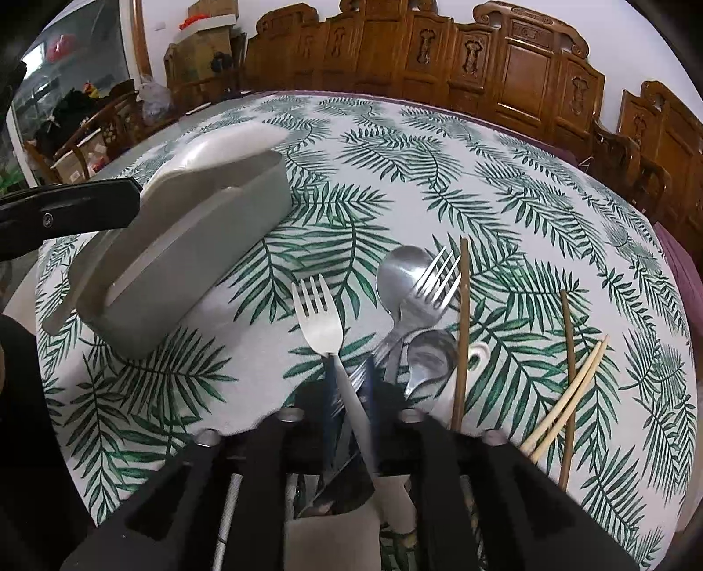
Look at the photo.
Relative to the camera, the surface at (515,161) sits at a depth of 33.8 centimeters.
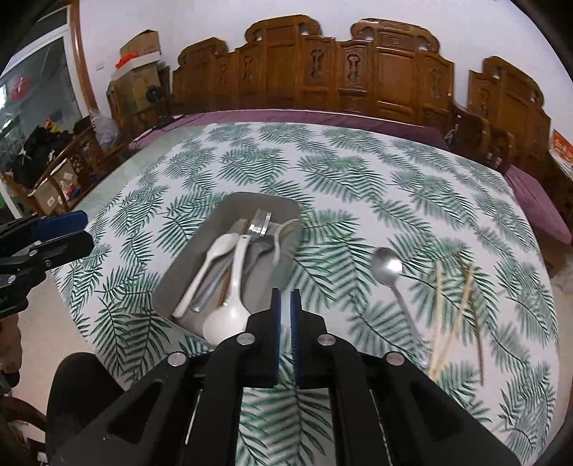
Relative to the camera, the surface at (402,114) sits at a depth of 95.4 centimeters.
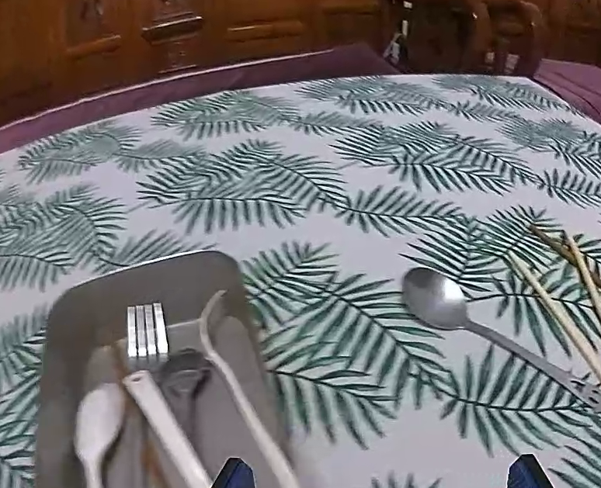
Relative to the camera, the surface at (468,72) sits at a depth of 83.4 centimeters.
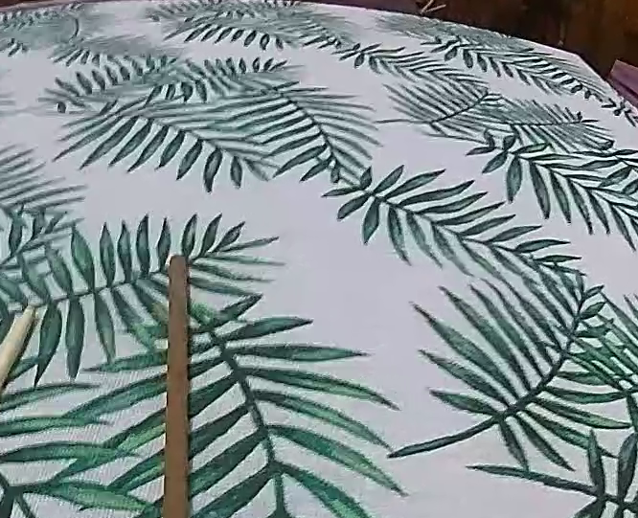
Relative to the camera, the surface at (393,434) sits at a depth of 15.5 centimeters.
